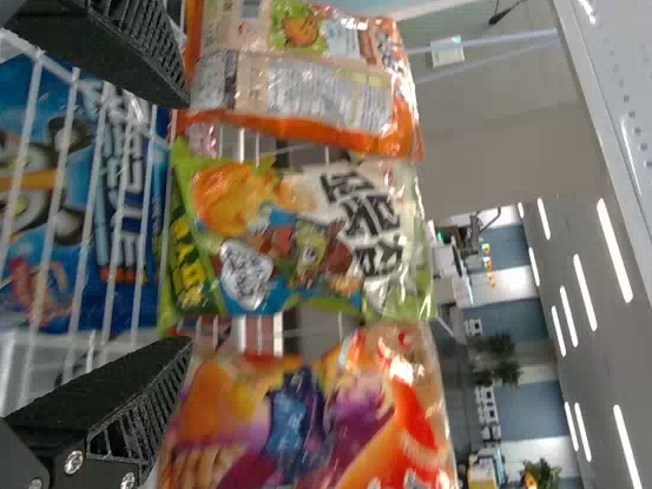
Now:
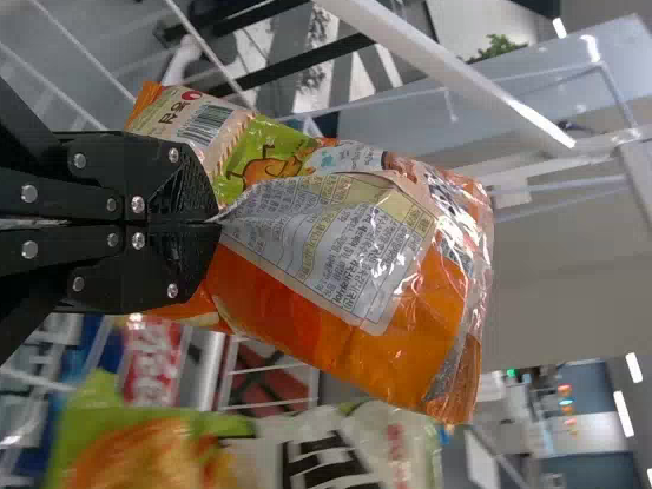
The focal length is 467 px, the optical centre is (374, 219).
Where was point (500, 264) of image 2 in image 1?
[436, 121]
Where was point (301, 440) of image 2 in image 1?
[332, 175]
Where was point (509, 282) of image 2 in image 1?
[445, 136]
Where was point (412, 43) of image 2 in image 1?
out of view
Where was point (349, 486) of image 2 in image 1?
[369, 195]
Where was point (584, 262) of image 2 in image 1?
[509, 115]
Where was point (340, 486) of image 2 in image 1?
[362, 196]
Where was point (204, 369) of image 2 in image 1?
[236, 156]
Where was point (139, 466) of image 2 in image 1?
[233, 186]
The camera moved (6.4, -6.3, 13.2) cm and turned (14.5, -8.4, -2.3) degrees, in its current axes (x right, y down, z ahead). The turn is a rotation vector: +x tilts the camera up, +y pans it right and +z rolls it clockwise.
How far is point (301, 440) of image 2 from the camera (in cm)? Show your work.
In image 1: (332, 175)
Lens distortion: small
With the camera's turn undone = (332, 175) rotated by (-14.5, 8.4, 2.3) degrees = (400, 294)
Parallax in y = 294 - 440 = -146 px
Pixels from centre = 294 - 219 = 75 px
Depth = (focal length × move down - pixels from centre × move ahead) / parallax = (467 × (-6.3) - 75 × 13.2) / (-146) = (-2942.1 - 990) / (-146) = -3932.1 / (-146) = 26.9 cm
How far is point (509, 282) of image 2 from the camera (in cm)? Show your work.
In image 1: (445, 136)
Lens distortion: small
With the camera's turn undone = (445, 136) rotated by (-14.5, 8.4, 2.3) degrees = (517, 259)
Parallax in y = 259 - 282 = -23 px
Pixels from centre = 259 - 219 = 40 px
Depth = (focal length × move down - pixels from centre × move ahead) / parallax = (467 × (-6.3) - 40 × 13.2) / (-23) = (-2942.1 - 528) / (-23) = -3470.1 / (-23) = 150.9 cm
